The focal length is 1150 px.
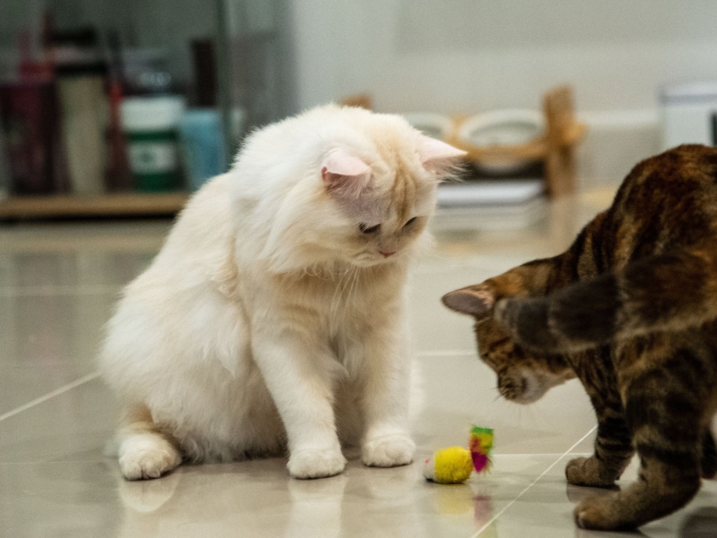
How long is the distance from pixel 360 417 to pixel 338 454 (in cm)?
15

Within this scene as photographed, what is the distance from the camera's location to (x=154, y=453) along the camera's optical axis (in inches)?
75.4

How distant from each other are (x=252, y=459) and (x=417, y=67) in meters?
3.81

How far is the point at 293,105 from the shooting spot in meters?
5.51

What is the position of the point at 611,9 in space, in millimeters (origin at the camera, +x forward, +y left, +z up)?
(5268, -1167, 1195)

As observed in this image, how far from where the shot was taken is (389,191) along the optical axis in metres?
1.68

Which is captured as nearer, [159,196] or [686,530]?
[686,530]

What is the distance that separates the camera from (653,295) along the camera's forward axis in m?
1.31

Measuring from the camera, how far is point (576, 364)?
1.65 metres

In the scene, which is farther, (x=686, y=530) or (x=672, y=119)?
(x=672, y=119)

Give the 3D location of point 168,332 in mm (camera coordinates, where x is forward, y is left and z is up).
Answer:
(1968, 326, -109)

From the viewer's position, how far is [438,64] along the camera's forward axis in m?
5.52

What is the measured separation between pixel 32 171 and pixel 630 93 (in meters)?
2.92

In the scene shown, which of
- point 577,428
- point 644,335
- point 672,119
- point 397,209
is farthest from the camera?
point 672,119

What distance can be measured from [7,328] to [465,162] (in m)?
2.31

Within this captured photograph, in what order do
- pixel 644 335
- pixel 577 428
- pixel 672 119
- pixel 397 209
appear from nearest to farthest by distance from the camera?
pixel 644 335
pixel 397 209
pixel 577 428
pixel 672 119

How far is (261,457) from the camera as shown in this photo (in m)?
2.03

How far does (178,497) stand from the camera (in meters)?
1.80

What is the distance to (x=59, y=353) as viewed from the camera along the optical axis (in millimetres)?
2997

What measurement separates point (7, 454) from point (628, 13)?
3.95 meters

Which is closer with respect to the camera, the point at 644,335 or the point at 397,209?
the point at 644,335

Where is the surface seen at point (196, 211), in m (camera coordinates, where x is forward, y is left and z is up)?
(2.04, 0.29, 0.10)

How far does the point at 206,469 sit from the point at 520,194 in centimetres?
308
